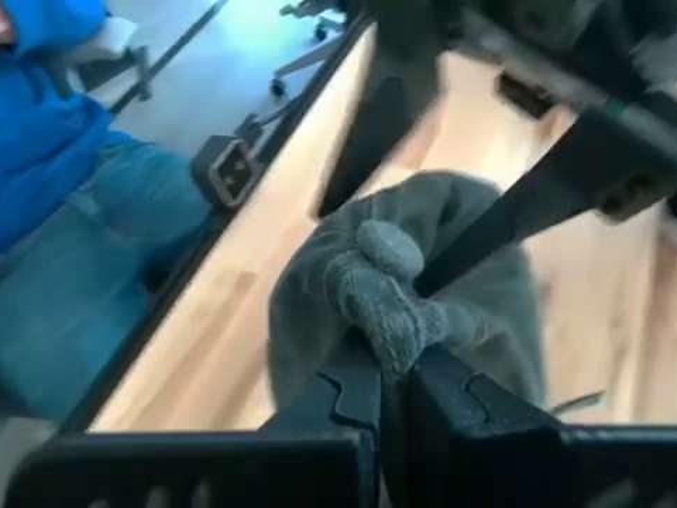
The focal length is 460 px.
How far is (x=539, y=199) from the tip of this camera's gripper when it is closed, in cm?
6.1

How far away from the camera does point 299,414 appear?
0.061m

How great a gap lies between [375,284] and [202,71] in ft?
7.394

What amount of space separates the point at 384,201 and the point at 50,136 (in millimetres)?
693

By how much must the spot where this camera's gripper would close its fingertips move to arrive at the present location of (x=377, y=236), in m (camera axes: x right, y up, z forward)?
(-0.002, 0.023, 0.004)

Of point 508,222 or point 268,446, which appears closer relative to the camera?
point 268,446

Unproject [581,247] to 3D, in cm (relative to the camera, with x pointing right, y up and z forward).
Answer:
(17.6, 0.5, 32.7)

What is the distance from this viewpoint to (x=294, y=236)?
0.379 m

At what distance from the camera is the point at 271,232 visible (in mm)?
387

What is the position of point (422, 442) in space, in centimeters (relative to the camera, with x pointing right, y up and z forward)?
(1.4, -3.0, 7.3)

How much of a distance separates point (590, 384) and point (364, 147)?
0.223 meters

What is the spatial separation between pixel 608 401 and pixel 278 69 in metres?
1.931

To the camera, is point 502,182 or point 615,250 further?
point 502,182

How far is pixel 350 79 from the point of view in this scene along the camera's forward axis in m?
0.485

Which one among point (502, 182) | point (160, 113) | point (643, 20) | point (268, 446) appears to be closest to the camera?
point (268, 446)

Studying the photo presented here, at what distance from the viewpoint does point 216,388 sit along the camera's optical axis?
31.6 centimetres

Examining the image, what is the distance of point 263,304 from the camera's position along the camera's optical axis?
34.8 cm

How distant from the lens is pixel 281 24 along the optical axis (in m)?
2.196

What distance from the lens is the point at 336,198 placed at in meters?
0.153

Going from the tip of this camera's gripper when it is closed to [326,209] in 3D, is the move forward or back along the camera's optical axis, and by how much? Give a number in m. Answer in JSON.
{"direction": "forward", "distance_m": 0.045}

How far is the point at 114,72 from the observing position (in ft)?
7.289

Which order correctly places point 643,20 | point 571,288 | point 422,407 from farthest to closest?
point 571,288 → point 643,20 → point 422,407

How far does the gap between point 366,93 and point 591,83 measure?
0.222 ft

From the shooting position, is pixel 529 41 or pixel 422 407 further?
pixel 529 41

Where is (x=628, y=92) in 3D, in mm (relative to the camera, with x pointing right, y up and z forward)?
(84, 47, 130)

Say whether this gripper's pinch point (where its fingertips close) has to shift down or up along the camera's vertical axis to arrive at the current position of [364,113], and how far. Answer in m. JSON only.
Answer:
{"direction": "up", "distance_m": 0.064}

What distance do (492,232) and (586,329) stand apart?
0.205 meters
